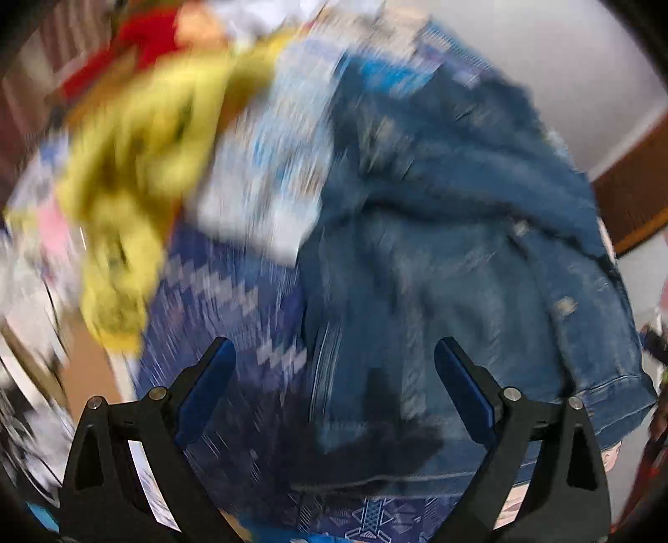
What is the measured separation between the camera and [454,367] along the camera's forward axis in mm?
86

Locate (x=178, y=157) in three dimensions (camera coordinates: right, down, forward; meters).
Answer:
(-0.083, -0.059, 0.108)

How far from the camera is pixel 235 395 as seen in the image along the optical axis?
0.145 meters

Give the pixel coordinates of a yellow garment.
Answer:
(125,201)

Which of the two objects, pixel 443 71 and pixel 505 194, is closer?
pixel 505 194

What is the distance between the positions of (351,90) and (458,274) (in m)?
0.237

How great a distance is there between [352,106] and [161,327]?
10.94 inches

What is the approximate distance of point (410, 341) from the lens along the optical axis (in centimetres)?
17.9

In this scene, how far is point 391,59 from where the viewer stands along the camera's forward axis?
305 millimetres

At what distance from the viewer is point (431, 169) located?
240 mm

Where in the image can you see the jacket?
(468,251)

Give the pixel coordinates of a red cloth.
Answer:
[138, 42]

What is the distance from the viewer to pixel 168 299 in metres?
0.142

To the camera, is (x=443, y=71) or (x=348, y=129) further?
(x=443, y=71)

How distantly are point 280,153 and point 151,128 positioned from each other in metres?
0.096

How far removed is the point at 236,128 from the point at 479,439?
7.83 inches

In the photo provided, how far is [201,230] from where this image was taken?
0.143m

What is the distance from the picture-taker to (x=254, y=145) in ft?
0.493

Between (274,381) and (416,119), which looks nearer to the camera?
(274,381)

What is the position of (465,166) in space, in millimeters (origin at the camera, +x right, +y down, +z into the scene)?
(152, -118, 254)
